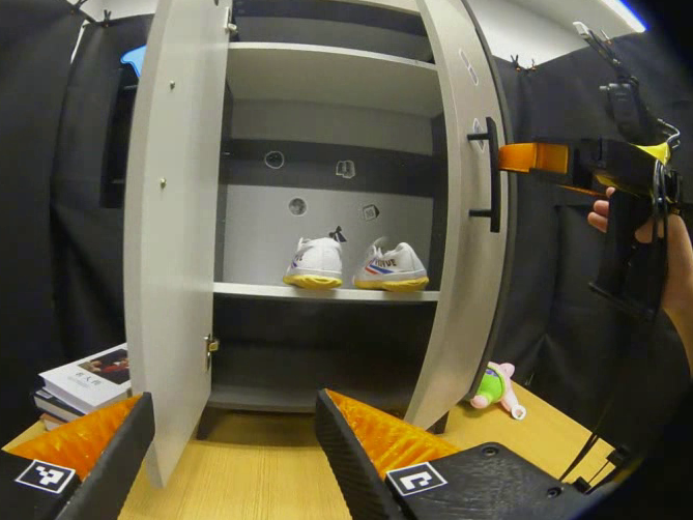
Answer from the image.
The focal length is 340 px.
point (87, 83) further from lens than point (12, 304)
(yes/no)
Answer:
yes
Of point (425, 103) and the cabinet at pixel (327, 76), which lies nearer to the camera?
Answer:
cabinet at pixel (327, 76)
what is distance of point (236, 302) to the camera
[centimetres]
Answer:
79.7
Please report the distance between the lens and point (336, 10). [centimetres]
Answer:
52.8
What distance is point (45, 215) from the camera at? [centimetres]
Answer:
67.9
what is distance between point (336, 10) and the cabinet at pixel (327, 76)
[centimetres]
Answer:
19.0
